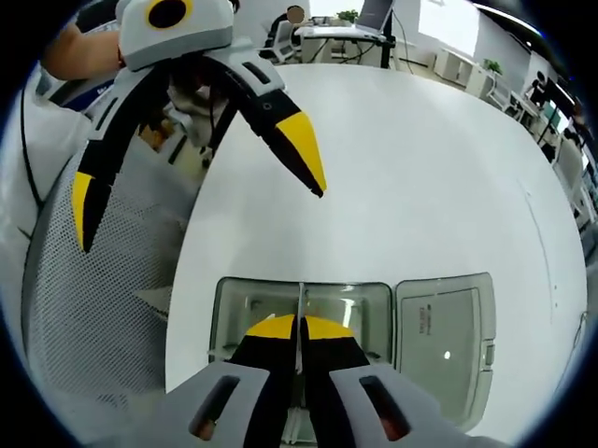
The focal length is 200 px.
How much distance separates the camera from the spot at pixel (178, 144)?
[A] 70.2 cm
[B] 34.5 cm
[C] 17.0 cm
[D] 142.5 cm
D
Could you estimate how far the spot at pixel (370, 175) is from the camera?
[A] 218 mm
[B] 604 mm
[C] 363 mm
A
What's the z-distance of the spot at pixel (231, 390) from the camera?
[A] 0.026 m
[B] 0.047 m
B
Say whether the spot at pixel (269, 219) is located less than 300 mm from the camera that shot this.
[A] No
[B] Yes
B
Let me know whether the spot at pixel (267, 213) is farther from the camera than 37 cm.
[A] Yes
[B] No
B
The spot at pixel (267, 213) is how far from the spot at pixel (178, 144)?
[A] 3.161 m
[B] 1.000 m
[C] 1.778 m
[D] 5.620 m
C
